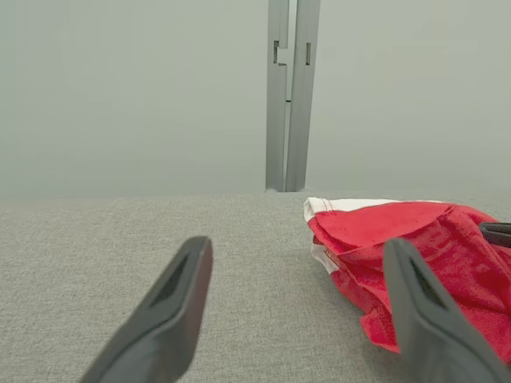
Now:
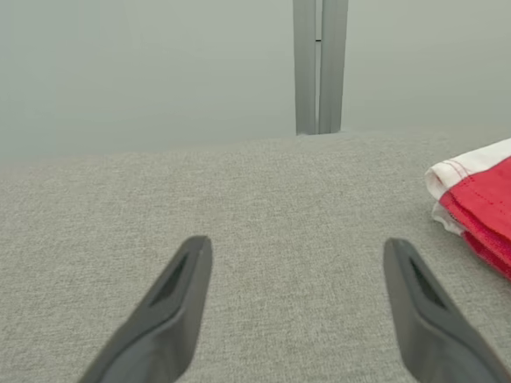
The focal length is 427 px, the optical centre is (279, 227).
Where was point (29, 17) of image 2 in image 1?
[39, 76]
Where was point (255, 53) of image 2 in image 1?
[233, 119]
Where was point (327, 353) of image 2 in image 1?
[259, 350]
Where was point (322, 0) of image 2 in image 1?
[291, 80]
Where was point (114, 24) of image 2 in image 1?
[113, 87]
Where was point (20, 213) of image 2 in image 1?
[31, 243]
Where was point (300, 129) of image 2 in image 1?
[269, 184]
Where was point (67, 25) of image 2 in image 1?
[72, 86]
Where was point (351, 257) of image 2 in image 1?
[286, 287]
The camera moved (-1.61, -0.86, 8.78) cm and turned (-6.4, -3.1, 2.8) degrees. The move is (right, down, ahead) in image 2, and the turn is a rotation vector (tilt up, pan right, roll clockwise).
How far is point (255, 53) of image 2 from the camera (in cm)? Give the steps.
In image 1: (233, 119)
Lens distortion: small
Corrected for the turn = (233, 119) rotated by (6.4, 3.1, -2.8) degrees = (249, 69)
Shift in y = 69 − 53 = 16 px
Pixels from centre = 69 − 227 = -158 px
Depth = (focal length × move down − pixels from centre × move ahead) ÷ shift = (427 × (-0.86) − (-158) × 8.78) ÷ 16 = (-367.22 − (-1387.24)) ÷ 16 = 1020.02 ÷ 16 = 63.8 cm
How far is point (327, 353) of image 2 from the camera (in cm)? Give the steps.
In image 1: (259, 350)
Lens distortion: small
Corrected for the turn = (259, 350) rotated by (6.4, 3.1, -2.8) degrees = (287, 300)
Shift in y = 300 − 353 = -53 px
Pixels from centre = 300 − 227 = 73 px
Depth = (focal length × move down − pixels from centre × move ahead) ÷ shift = (427 × (-0.86) − 73 × 8.78) ÷ (-53) = (-367.22 − 640.94) ÷ (-53) = -1008.16 ÷ (-53) = 19.0 cm
